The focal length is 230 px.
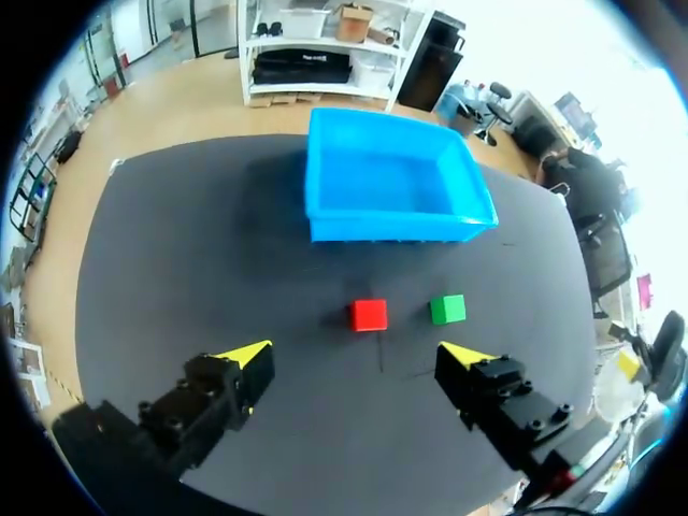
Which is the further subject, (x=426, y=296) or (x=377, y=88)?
(x=377, y=88)

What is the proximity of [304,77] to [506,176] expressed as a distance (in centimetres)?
153.6

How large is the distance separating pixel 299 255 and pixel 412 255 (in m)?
0.137

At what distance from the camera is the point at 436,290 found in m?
0.268

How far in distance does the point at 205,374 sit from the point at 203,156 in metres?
0.342

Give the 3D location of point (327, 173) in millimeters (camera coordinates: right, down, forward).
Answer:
(-36, -120, 285)

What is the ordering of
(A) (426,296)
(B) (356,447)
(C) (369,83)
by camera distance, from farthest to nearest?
(C) (369,83) > (A) (426,296) > (B) (356,447)

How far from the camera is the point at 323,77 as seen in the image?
1.215 metres

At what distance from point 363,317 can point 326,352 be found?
56 millimetres

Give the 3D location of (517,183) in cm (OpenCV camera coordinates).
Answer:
(38.4, -18.8, 40.6)

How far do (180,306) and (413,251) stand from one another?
29.2 centimetres

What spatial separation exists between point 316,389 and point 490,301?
0.259 m

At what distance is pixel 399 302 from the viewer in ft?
0.831

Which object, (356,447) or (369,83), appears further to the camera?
(369,83)

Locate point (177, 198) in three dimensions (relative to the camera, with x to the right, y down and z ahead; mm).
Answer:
(-248, -91, 237)

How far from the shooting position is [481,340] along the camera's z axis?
25.9cm

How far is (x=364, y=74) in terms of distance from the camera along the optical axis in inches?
47.16

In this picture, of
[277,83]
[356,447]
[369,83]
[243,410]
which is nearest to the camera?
[243,410]

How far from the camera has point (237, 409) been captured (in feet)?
0.202

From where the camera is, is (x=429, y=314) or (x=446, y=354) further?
(x=429, y=314)

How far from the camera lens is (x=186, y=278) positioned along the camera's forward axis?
211mm

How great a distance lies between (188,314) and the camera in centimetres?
19.9

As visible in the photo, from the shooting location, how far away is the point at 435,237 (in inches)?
10.69
